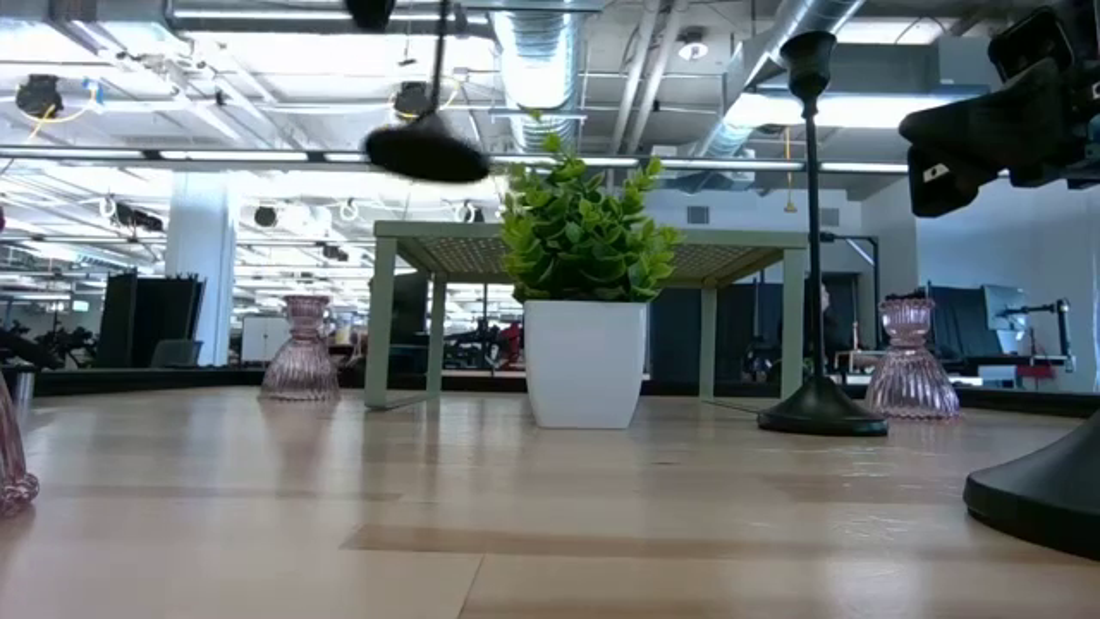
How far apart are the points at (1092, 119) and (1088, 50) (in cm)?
4.7
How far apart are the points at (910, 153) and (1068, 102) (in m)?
0.126
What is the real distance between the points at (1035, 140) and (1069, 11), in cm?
9.1
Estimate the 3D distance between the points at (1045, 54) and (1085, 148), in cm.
7.2
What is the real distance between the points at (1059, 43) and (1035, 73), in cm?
4.2
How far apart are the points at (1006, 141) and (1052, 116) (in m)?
0.023
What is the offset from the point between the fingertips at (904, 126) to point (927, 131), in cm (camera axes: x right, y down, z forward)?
1.0, 0.5, -0.7
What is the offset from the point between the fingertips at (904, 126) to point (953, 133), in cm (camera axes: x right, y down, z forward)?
2.3, 0.7, -1.0
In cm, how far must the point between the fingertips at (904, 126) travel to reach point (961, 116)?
3.1
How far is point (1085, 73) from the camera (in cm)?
33.6
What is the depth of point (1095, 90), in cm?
31.3
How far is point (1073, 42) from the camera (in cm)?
34.4
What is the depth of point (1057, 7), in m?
0.346
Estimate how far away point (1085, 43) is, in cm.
34.3
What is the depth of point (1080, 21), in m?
0.341
